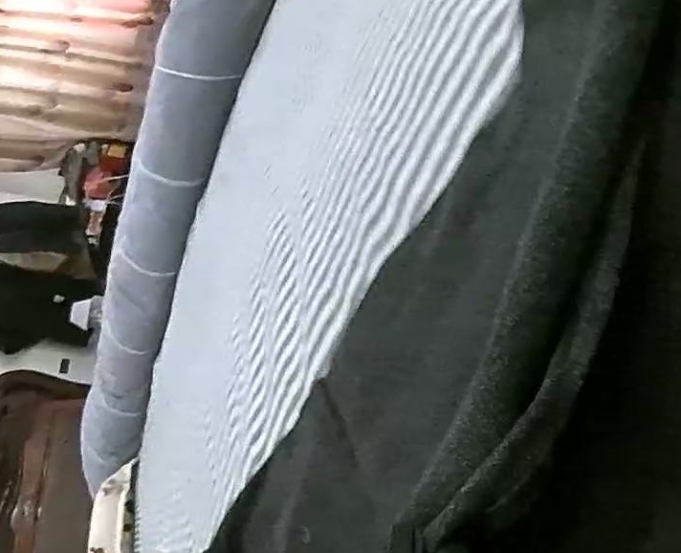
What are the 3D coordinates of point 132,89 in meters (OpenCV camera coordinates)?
(-1.257, -1.158, 3.290)

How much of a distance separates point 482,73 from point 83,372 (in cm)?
247.4

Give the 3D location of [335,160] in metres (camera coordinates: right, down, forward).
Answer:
(-0.005, -0.078, 0.390)

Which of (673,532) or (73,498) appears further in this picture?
(73,498)

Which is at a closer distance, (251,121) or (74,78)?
(251,121)

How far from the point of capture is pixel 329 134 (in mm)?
417

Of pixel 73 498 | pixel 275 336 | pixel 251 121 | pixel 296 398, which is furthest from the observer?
pixel 73 498

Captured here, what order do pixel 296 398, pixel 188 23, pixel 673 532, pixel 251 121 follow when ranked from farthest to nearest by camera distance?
pixel 188 23
pixel 251 121
pixel 296 398
pixel 673 532

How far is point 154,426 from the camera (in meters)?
1.058

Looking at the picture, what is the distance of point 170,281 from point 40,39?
9.012 ft

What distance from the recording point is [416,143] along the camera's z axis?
27.4 centimetres

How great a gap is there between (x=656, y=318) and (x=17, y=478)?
6.862 ft

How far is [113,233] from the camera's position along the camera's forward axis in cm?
277.7

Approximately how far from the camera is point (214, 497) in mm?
502

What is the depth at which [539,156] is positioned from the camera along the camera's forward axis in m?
0.177

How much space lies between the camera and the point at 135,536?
3.758 feet

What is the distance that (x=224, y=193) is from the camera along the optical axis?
81.0 centimetres

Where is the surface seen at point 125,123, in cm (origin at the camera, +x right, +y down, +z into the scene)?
(-131.7, -97.0, 338.4)

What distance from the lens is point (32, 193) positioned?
326.4 cm

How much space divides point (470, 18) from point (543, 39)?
88 millimetres

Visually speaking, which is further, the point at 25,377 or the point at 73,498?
the point at 25,377

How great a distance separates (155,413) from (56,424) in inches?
42.72

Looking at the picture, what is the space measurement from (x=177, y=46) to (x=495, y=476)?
1006 millimetres
